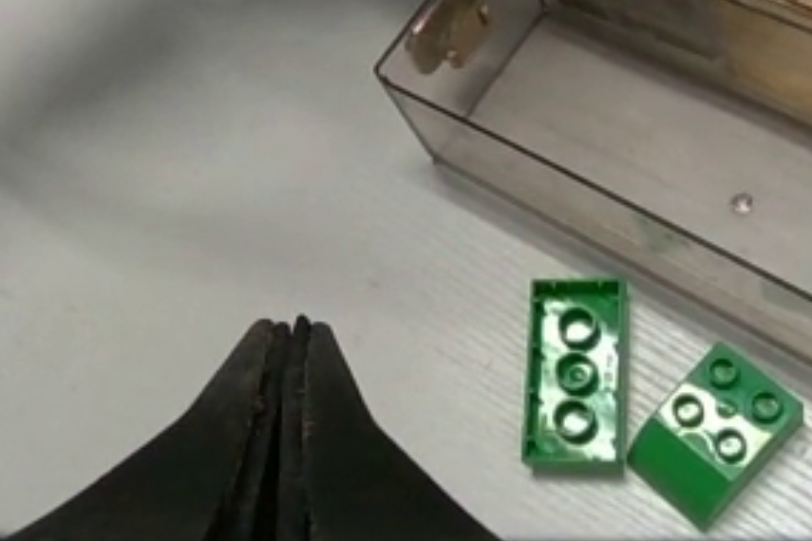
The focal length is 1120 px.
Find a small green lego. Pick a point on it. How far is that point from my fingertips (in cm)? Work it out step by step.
Where the fingertips would meet: at (292, 351), depth: about 14.9 cm
Small green lego: at (727, 417), depth: about 33.9 cm
Ahead = object depth - fingertip depth = 33.9 - 14.9 = 19.0 cm
Right of the fingertips: about 12.4 cm
Down from the fingertips: about 4.1 cm
Straight-line distance = sqrt(ahead^2 + right^2 + down^2) = sqrt(19.0^2 + 12.4^2 + 4.1^2) = 23.1 cm
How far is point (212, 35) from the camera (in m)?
0.506
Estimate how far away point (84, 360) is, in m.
0.458
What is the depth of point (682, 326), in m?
0.375
